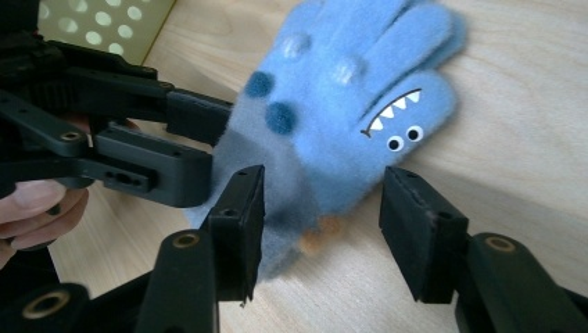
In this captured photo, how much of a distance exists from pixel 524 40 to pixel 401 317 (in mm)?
105

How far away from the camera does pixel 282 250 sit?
0.379 feet

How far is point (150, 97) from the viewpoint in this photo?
156 mm

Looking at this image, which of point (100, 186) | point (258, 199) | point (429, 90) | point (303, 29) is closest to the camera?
point (258, 199)

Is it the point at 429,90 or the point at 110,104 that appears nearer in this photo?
the point at 429,90

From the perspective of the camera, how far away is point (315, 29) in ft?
0.426

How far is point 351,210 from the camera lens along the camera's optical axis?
12.4 centimetres

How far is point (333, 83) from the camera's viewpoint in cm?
11.7

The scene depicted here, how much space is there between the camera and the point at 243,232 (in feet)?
0.225

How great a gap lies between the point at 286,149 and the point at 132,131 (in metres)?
0.058

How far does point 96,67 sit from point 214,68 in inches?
2.54

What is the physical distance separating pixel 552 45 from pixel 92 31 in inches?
9.95

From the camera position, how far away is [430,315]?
0.102 m

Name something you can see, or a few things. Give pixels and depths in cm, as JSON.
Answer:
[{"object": "glove", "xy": [347, 83], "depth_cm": 11.4}]

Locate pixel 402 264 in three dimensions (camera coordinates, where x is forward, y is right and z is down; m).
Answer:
(0.082, 0.030, 0.027)

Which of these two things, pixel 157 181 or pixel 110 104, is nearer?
pixel 157 181

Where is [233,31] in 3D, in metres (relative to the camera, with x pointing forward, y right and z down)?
(0.189, -0.038, -0.085)

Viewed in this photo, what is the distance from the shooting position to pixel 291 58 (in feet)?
0.413
